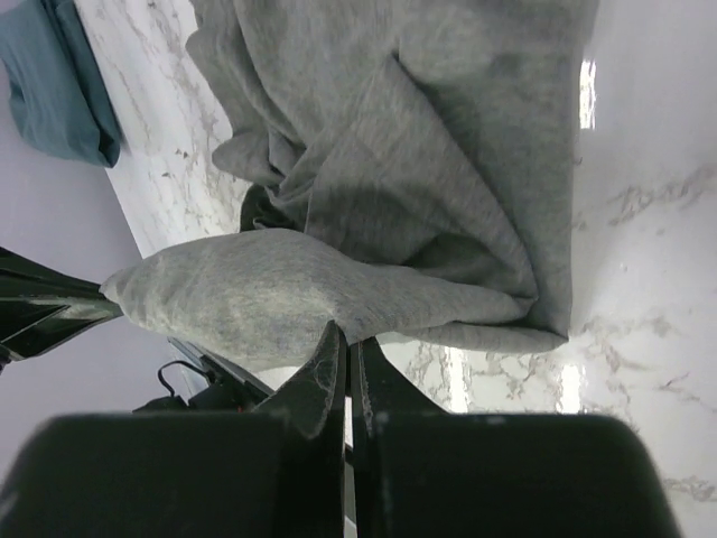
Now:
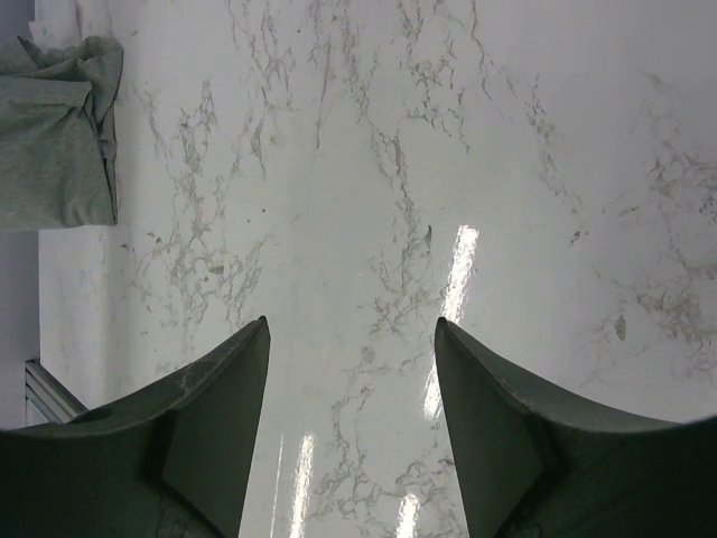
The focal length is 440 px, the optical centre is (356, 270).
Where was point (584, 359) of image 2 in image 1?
out of view
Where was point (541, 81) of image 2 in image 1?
out of view
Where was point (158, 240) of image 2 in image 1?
[185, 155]
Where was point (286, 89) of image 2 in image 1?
out of view
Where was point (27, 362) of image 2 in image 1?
hidden
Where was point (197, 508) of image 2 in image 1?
on the gripper
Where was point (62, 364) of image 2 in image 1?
hidden
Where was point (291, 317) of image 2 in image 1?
hidden
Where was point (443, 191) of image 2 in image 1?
out of view
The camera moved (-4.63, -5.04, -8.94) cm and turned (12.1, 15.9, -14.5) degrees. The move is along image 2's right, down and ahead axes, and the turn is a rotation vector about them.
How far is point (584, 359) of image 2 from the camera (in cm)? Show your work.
In image 1: out of view, so can't triangulate
Depth ≈ 25.2 cm
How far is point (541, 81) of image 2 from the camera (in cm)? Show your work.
In image 1: out of view, so can't triangulate
Depth ≈ 25.1 cm
